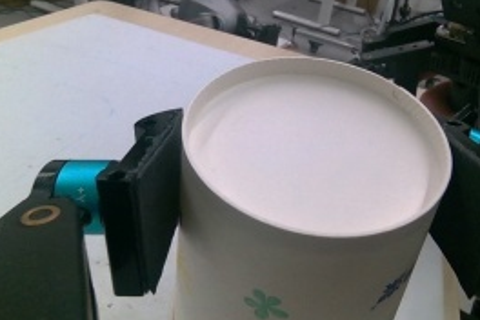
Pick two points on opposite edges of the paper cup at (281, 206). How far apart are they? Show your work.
Actual size ≈ 4.4 cm
Opposite edges: (182, 202), (433, 214)
Apparent size = sqrt((433 - 182)^2 + (214 - 202)^2) = 251 px
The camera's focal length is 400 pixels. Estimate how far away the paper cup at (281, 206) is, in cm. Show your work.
Depth = focal length * actual size / apparent size = 400 * 4.4 / 251 = 7.0 cm
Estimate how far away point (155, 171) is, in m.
0.07
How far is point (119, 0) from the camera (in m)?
1.34
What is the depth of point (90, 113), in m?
0.36
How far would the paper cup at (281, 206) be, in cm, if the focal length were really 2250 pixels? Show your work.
Depth = focal length * actual size / apparent size = 2250 * 4.4 / 251 = 39.4 cm
